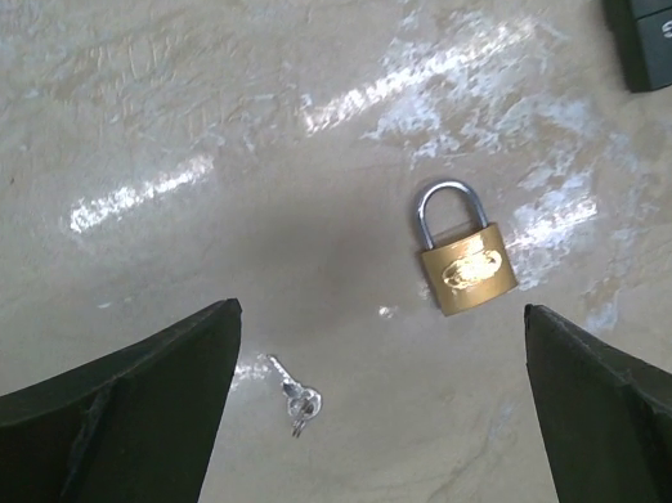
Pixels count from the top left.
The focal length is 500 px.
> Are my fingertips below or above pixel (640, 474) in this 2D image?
above
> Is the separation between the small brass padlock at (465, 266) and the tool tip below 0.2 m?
yes
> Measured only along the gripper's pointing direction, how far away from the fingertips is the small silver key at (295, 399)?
1.3 cm
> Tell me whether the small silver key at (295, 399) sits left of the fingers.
yes
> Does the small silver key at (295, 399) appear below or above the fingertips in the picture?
below
